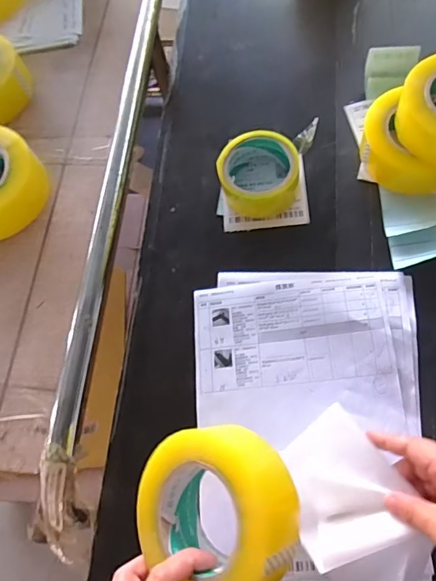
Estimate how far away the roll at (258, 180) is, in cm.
52.8
